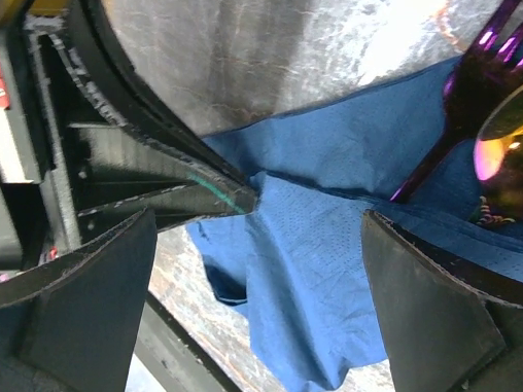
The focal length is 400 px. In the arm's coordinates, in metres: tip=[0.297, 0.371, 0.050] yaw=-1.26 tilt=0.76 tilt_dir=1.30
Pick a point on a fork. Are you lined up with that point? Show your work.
Fork: at (487, 73)
Going straight down, the gripper lands at: (302, 188)
Offset right in the picture ≈ 0.058 m
Offset up in the picture ≈ 0.057 m
Picture right, in the arm's axes = (cos(yaw), sin(yaw)) = (cos(-1.26), sin(-1.26)) = (0.306, -0.952)
Picture up, in the arm's axes = (-sin(yaw), cos(yaw)) = (0.952, 0.306)
Move = offset right * picture right + offset up * picture up = 0.058 * (0.306, -0.952) + 0.057 * (0.952, 0.306) = (0.072, -0.038) m
Goal = tip + move = (0.297, 0.371) + (0.072, -0.038) = (0.369, 0.333) m
Distance to move = sqrt(0.072^2 + (-0.038)^2) = 0.081 m
Lined up (within 0.02 m)? 0.081 >= 0.02, so no
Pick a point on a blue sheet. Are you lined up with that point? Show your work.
Blue sheet: at (283, 263)
Going straight down, the gripper lands at: (302, 188)
Offset right in the picture ≈ -0.010 m
Offset up in the picture ≈ -0.046 m
Picture right, in the arm's axes = (cos(yaw), sin(yaw)) = (cos(-1.26), sin(-1.26)) = (0.306, -0.952)
Picture up, in the arm's axes = (-sin(yaw), cos(yaw)) = (0.952, 0.306)
Move = offset right * picture right + offset up * picture up = -0.010 * (0.306, -0.952) + (-0.046) * (0.952, 0.306) = (-0.047, -0.005) m
Goal = tip + move = (0.297, 0.371) + (-0.047, -0.005) = (0.250, 0.366) m
Distance to move = sqrt((-0.047)^2 + (-0.005)^2) = 0.047 m
Lined up (within 0.02 m)? 0.047 >= 0.02, so no
